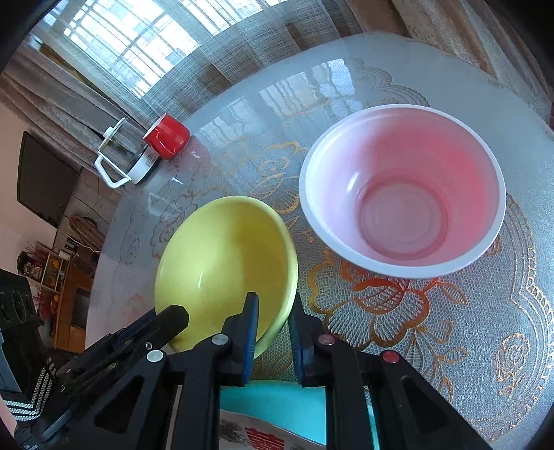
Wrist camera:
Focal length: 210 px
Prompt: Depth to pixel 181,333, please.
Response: 13.6cm

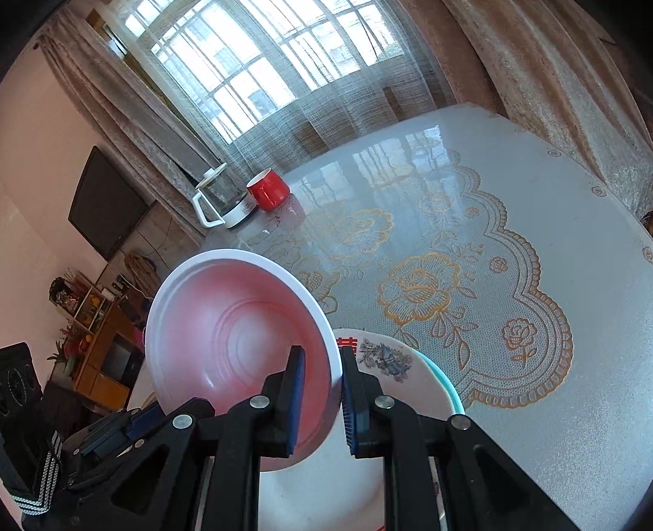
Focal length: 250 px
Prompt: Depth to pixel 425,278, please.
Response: 25.4cm

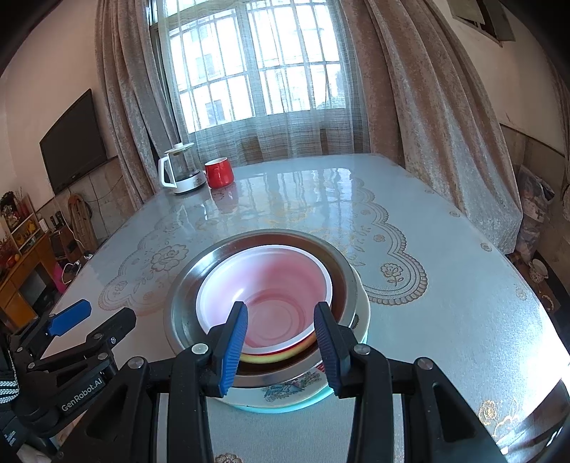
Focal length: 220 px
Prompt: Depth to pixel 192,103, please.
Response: 112.4cm

